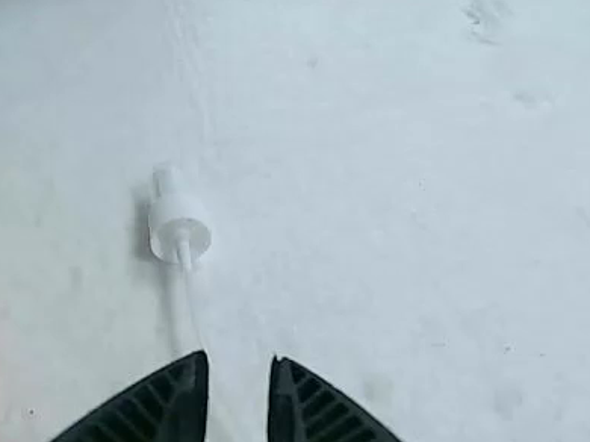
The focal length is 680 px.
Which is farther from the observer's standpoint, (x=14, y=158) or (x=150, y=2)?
(x=150, y=2)

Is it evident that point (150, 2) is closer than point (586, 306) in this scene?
No

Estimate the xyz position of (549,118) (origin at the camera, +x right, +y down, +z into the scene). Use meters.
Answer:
(0.139, -0.055, 0.390)

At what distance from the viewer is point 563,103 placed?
40.3 centimetres

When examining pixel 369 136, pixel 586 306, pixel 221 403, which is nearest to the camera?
pixel 221 403

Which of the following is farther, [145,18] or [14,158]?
[145,18]

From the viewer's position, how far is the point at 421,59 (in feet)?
1.357

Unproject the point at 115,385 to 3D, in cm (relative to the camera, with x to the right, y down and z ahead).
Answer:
(-6.4, 5.9, 23.7)

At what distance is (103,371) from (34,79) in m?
0.181

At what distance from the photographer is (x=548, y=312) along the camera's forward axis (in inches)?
11.54

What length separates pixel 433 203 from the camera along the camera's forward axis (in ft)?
1.081

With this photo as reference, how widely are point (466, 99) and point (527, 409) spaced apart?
19.2 cm

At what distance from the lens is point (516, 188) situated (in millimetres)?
345

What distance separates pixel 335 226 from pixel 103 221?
0.102 meters

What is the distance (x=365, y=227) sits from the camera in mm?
312

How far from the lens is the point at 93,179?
306 millimetres

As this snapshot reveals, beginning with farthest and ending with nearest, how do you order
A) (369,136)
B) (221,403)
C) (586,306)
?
1. (369,136)
2. (586,306)
3. (221,403)

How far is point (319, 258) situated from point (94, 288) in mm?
96

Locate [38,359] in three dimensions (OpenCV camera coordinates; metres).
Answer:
(-0.093, 0.050, 0.239)

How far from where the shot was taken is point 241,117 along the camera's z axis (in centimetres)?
35.3

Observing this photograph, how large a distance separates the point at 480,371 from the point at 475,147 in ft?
0.453

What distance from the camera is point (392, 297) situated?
286 mm

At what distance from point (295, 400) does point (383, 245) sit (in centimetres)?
19.2
